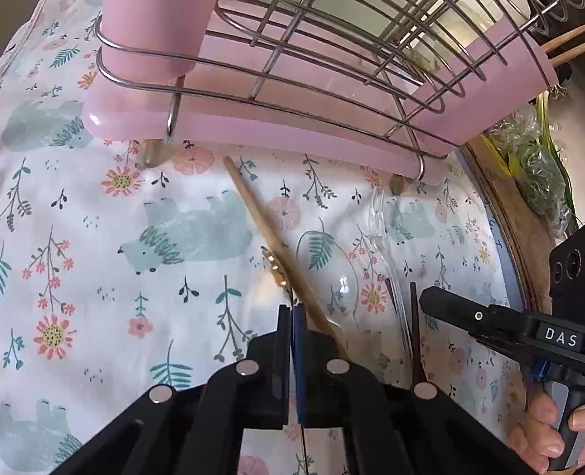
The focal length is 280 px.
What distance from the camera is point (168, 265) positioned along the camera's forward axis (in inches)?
4.70

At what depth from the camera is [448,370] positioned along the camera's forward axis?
0.17 meters

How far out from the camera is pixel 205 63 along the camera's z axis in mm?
101

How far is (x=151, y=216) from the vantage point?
0.12m

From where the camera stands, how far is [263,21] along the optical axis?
132mm

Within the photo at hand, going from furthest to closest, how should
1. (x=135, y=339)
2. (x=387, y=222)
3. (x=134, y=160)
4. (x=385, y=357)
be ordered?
1. (x=387, y=222)
2. (x=385, y=357)
3. (x=134, y=160)
4. (x=135, y=339)

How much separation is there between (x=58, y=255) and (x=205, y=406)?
97mm

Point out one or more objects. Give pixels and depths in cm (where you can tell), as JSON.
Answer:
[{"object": "steel wire drying rack", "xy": [340, 26]}, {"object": "floral white tablecloth", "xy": [68, 207], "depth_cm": 10.4}, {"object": "clear plastic spoon", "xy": [347, 279]}, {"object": "long pale wooden chopstick", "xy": [249, 202], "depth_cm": 15.0}, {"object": "pink plastic utensil cup", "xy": [150, 3]}]

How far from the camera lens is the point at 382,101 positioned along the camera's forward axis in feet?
0.64

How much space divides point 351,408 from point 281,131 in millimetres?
132

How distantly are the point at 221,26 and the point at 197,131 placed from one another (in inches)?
3.75

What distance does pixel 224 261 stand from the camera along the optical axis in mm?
132

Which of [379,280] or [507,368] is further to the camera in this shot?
[507,368]

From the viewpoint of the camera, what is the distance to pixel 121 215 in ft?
0.38

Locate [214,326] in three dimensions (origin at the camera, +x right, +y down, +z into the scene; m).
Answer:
(-0.036, 0.041, 0.121)

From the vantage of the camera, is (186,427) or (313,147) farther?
(313,147)

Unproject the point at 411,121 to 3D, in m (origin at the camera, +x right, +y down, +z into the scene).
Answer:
(0.088, -0.086, 0.180)

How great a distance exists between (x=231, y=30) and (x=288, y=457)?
9.97 inches
